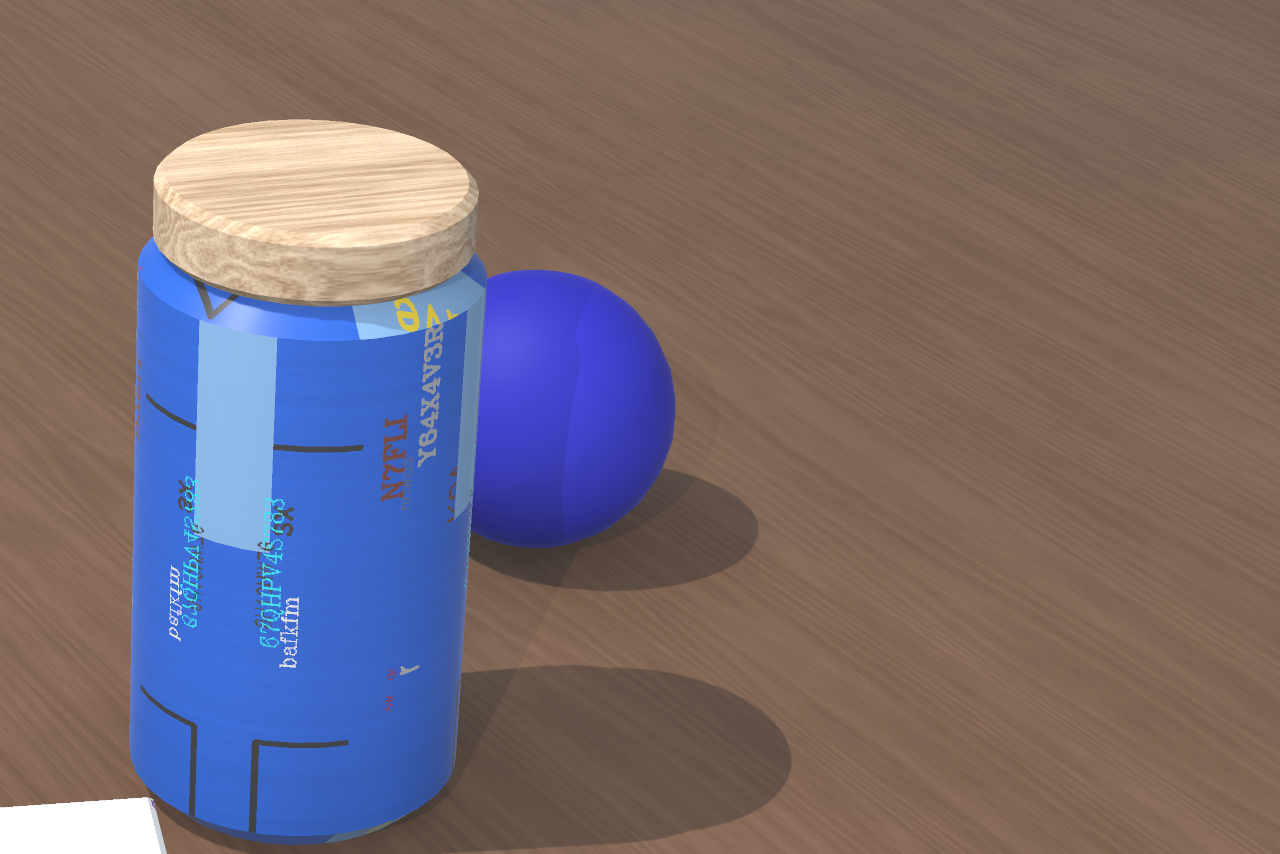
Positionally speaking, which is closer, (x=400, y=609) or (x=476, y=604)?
(x=400, y=609)

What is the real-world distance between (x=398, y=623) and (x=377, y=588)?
0.011m

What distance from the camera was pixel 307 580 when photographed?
26.38 inches

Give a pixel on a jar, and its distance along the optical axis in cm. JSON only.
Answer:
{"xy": [303, 477], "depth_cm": 66.0}

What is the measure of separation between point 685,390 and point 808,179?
0.166 m

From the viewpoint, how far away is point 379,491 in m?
0.666

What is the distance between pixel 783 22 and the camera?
47.11 inches

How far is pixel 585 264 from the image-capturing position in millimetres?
989

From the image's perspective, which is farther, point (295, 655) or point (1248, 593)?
point (1248, 593)

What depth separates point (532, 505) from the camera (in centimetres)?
79.8

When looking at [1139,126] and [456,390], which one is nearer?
[456,390]

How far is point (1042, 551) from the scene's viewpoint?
2.785ft

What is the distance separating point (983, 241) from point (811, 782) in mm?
323

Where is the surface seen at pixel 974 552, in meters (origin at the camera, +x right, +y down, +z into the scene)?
(0.083, 0.031, 0.846)

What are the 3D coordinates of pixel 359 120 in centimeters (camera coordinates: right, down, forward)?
(-8.8, -9.6, 107.8)

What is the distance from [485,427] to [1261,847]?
0.655 feet

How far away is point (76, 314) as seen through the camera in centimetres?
93.0

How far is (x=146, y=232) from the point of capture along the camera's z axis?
984mm
